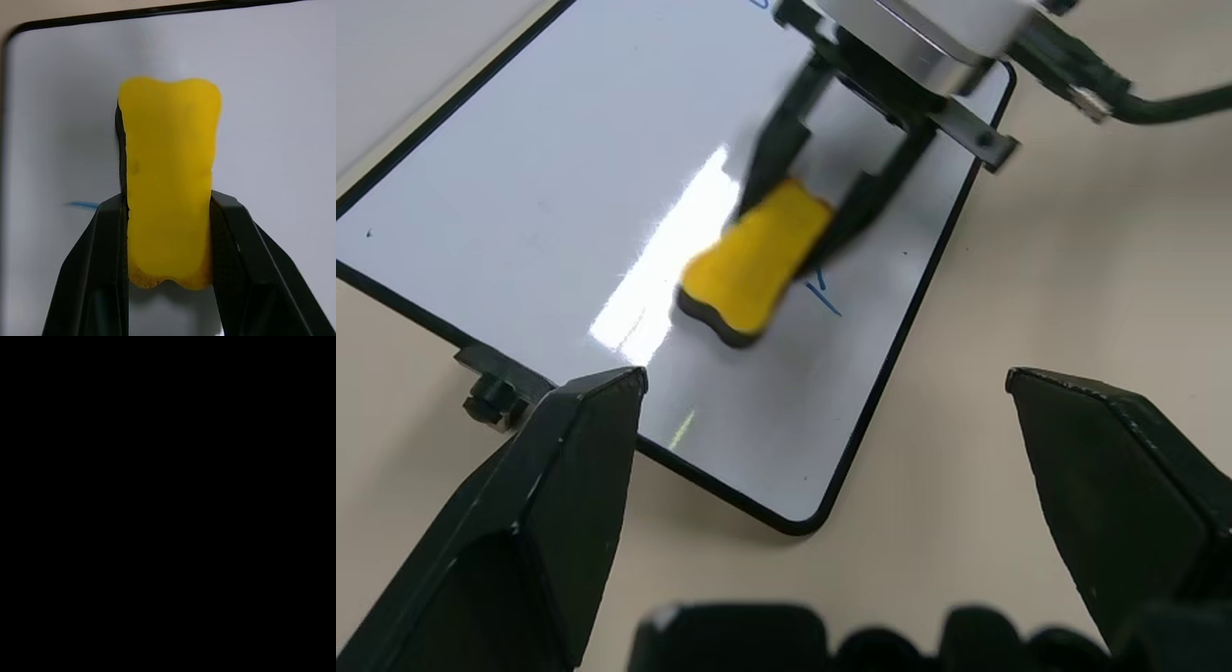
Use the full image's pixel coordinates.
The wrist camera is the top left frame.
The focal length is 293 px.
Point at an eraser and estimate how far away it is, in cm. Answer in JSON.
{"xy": [169, 199], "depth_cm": 8.6}
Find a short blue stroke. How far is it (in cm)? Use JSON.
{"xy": [83, 203], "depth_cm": 10.8}
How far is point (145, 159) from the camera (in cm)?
8.9
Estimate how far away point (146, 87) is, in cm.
9.4
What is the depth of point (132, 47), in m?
0.121
